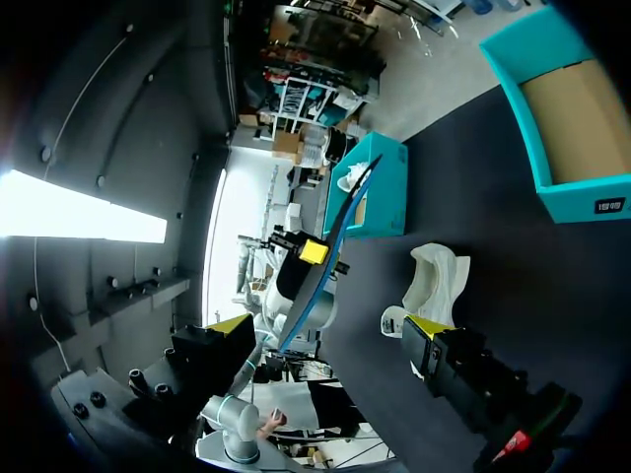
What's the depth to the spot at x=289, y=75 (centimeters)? 235.8 cm.
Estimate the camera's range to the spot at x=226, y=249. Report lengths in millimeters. 4439 mm.
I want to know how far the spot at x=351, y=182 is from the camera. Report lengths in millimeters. 740 mm.
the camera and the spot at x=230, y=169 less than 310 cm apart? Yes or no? No.
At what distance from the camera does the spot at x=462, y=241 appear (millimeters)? 373 mm.
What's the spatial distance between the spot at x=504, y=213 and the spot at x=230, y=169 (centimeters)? 527.5 cm.
